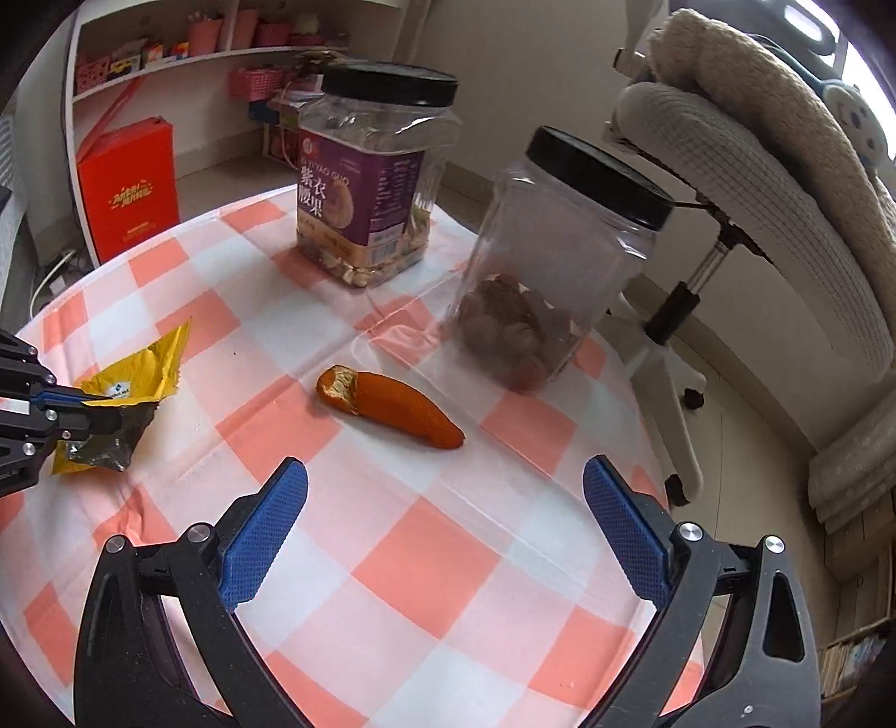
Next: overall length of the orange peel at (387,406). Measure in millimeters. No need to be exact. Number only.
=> 89
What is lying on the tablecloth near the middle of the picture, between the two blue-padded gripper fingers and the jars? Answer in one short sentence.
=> It is a piece of orange peel.
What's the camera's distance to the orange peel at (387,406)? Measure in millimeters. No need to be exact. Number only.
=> 188
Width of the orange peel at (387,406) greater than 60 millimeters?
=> no
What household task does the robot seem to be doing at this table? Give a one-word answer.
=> Tidying
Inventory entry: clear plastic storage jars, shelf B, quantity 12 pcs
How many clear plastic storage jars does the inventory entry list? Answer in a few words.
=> 12 pcs
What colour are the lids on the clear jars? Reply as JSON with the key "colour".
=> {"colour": "black"}
